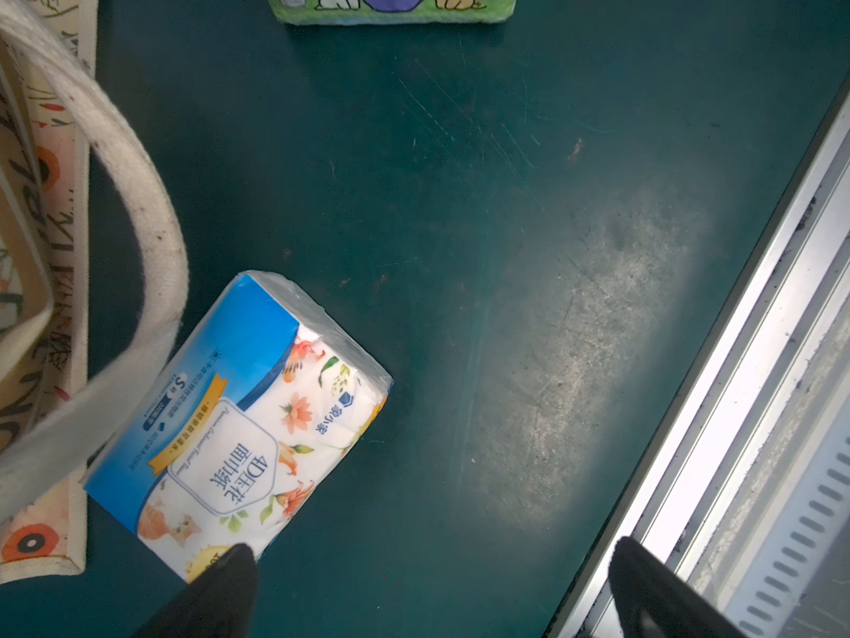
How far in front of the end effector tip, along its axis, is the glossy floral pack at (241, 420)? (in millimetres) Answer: 60 mm.
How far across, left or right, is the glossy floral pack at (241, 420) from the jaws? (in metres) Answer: Left by 0.082 m.
